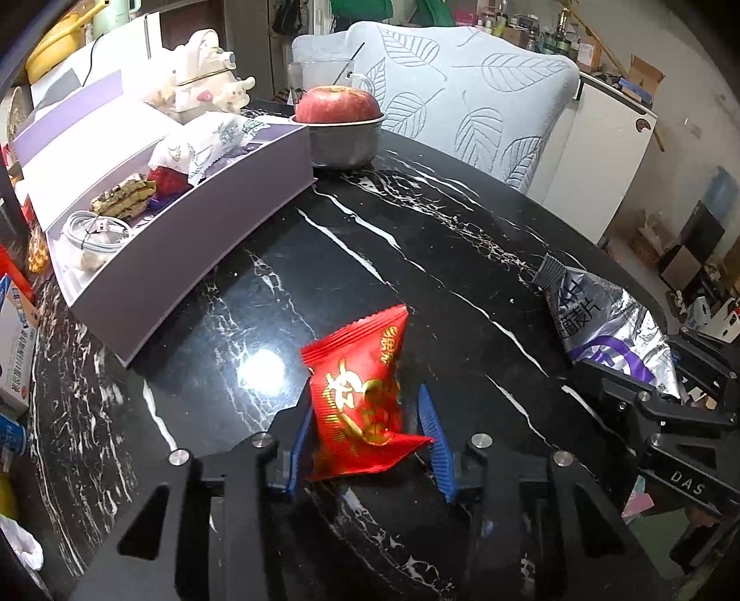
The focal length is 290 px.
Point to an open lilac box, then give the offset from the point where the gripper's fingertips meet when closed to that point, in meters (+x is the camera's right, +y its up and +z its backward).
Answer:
[208,241], offset (-0.105, 0.082, -0.031)

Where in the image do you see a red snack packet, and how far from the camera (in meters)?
(356, 393), 0.093 meters

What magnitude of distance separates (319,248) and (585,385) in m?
0.185

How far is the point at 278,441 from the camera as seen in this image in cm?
7.8

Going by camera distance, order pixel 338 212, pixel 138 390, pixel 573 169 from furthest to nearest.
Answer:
pixel 573 169 > pixel 338 212 > pixel 138 390

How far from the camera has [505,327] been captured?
0.152 metres

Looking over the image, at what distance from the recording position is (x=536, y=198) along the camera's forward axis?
4.151ft

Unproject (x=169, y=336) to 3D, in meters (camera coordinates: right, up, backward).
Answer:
(-0.121, -0.014, -0.140)

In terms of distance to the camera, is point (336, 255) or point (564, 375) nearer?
point (564, 375)

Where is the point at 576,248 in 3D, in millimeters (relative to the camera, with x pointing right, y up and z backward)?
(192, 60, -206)

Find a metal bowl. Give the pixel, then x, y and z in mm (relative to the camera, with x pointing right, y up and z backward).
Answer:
(347,148), at (-19, 147, -224)

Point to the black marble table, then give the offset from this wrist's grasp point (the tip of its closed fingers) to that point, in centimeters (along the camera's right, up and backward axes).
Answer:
[416,241], offset (3.4, 8.5, -6.2)

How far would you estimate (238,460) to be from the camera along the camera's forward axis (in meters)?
0.068

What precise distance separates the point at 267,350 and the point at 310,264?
0.064 m

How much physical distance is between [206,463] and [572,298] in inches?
6.71

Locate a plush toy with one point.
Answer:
(208,70)

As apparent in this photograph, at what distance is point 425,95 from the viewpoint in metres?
0.377

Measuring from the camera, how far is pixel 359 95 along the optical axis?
0.647 ft

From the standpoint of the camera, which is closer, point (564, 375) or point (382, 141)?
point (564, 375)

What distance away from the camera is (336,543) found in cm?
8.7

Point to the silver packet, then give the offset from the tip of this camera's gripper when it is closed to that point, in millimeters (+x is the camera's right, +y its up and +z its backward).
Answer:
[606,319], offset (124, 31, 21)

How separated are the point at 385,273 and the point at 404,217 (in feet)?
0.211

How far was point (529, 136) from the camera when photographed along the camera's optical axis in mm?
306
